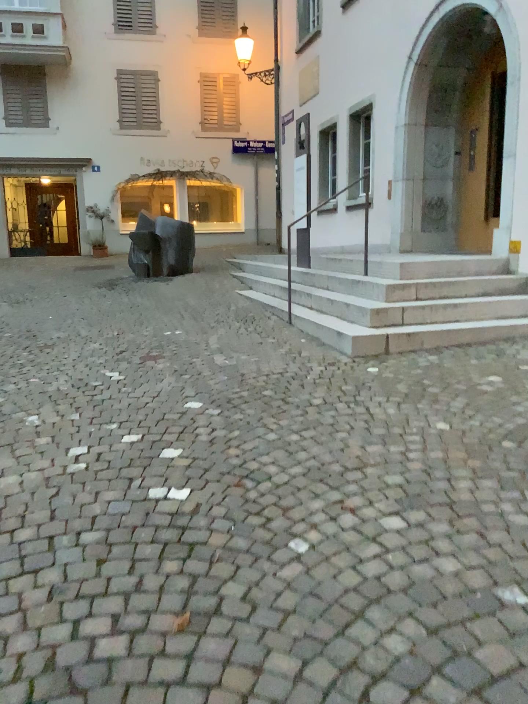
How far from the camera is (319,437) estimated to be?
3217mm

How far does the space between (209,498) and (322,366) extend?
2121 mm

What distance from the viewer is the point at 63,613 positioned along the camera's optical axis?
1.88m

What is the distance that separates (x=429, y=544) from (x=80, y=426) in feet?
6.97

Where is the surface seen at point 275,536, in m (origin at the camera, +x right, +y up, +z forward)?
(0.05, -0.76, 2.30)

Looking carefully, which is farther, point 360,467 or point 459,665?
point 360,467

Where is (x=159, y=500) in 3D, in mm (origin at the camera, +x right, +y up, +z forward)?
(-457, -690, 2572)

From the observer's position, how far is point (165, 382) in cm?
423

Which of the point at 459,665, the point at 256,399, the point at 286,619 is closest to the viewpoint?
the point at 459,665

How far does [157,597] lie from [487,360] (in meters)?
3.40

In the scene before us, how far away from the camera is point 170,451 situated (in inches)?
121

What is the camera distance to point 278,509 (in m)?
2.50

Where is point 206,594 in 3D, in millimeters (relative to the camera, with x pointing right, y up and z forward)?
(-192, -846, 1972)

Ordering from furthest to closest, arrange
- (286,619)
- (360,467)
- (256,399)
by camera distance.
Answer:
(256,399) > (360,467) > (286,619)

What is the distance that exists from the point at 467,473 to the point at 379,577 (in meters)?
0.93

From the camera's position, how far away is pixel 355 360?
15.2ft

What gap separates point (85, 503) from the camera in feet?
8.35

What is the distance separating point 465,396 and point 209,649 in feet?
8.50

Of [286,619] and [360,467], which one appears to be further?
[360,467]

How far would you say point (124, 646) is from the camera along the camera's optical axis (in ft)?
5.72

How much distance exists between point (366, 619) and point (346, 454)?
3.95ft

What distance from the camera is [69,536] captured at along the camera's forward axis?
230 cm
